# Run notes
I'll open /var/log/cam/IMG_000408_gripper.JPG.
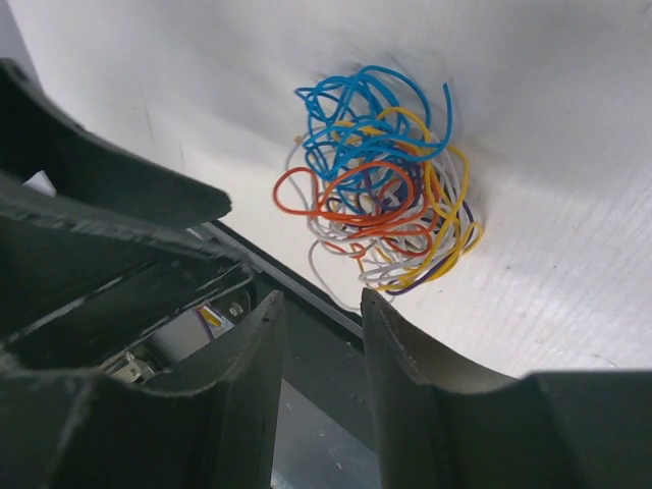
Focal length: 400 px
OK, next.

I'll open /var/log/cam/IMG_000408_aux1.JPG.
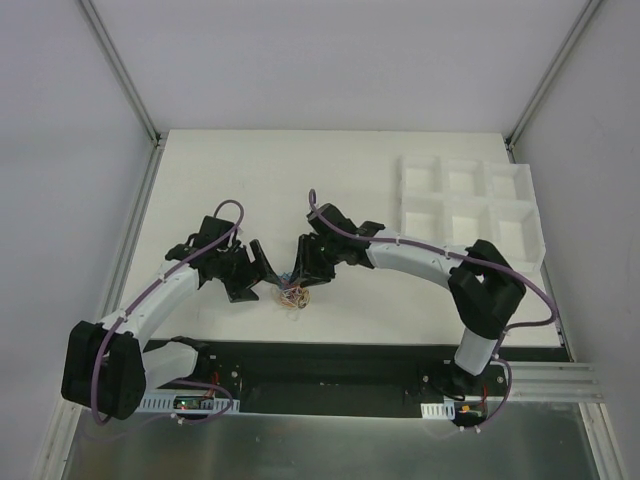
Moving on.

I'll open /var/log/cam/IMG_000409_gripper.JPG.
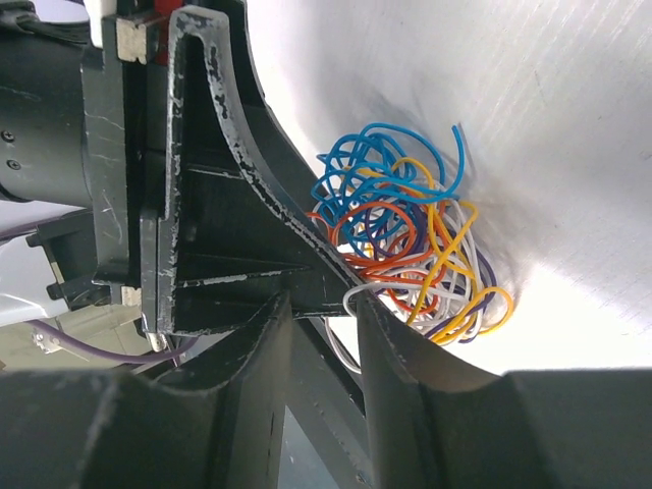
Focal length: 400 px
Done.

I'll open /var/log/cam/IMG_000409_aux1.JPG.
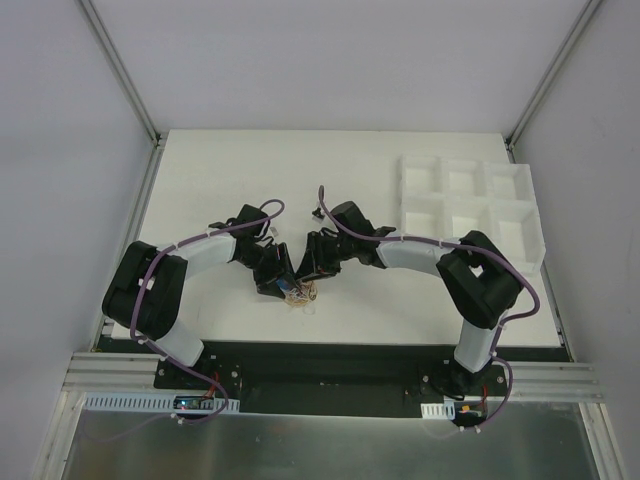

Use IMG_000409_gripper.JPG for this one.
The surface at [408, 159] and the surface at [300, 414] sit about 30.1 centimeters from each other.
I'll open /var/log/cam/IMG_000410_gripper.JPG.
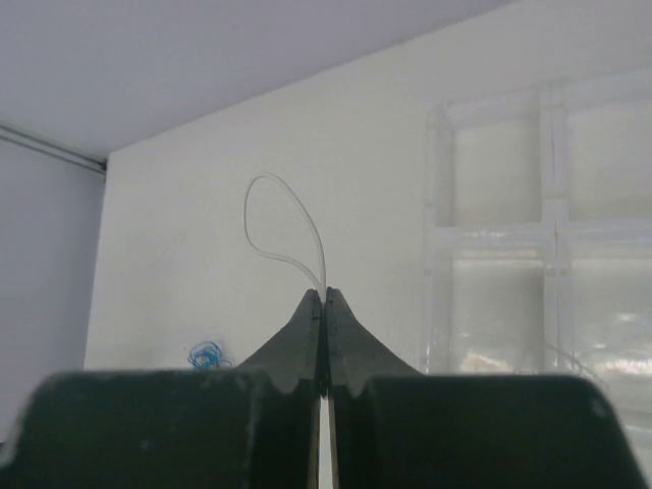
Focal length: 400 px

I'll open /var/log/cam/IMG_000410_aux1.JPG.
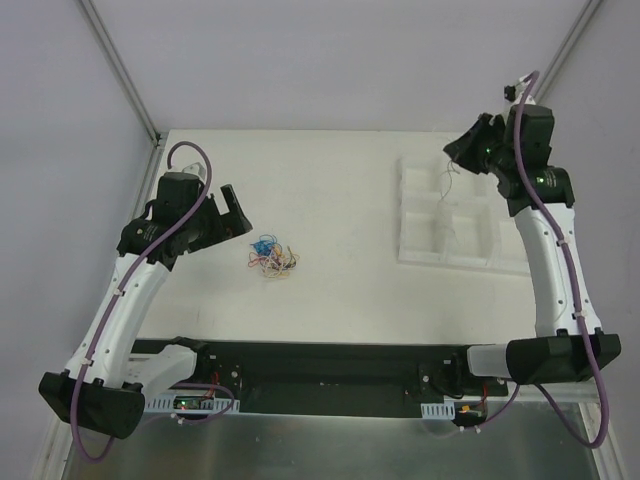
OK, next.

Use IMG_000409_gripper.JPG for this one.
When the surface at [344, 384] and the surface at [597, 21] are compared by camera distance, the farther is the surface at [344, 384].
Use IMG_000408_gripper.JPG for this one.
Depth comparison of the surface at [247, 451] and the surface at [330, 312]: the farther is the surface at [330, 312].
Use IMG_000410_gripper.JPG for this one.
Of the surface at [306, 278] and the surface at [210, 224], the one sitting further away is the surface at [210, 224].
